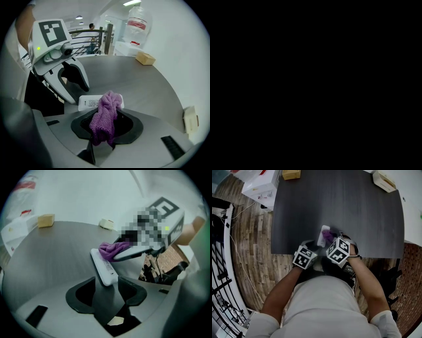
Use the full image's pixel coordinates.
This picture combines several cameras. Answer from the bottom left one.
the remote located at (103, 266) measured width (meters) = 0.041
the remote located at (103, 266) camera distance (meters) = 0.128
distance camera to the cloth located at (112, 249) (meters) = 0.127
